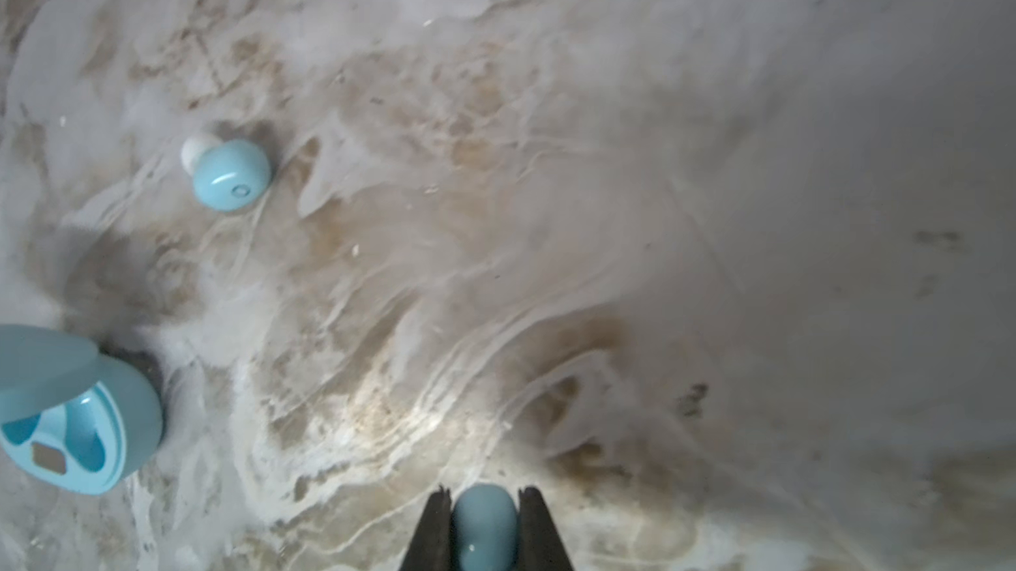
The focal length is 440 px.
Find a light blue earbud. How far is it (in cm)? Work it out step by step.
Pixel: (231, 174)
Endpoints: (193, 182), (265, 154)
Span in pixels = sqrt((265 - 193)^2 + (182 - 154)^2) = 77 px
Physical span: about 2.0 cm
Depth = focal length * physical span / span in pixels = 440 * 2.0 / 77 = 11.4 cm
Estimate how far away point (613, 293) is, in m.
0.11
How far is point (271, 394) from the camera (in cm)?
13.9
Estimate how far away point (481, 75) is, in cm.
11.1
